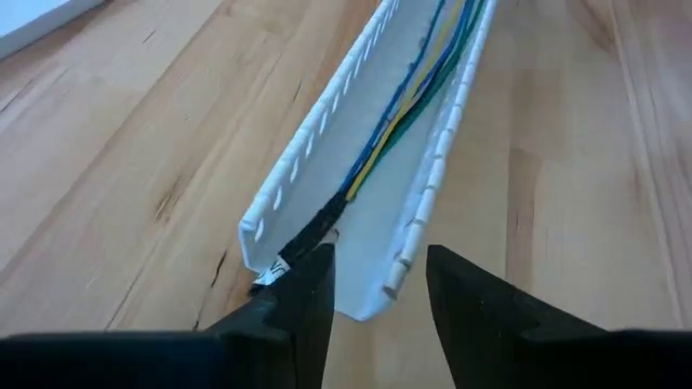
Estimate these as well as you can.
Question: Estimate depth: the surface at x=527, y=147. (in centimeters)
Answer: It's about 22.0 centimeters away.

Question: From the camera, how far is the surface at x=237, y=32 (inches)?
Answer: Roughly 8.3 inches from the viewpoint.

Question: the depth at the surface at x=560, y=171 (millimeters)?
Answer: Somewhere near 217 millimeters.

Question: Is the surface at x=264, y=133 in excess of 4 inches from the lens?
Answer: Yes

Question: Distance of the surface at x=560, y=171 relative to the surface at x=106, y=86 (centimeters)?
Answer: Approximately 26.3 centimeters.

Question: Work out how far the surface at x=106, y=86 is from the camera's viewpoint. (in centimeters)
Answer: The depth is 17.8 centimeters.

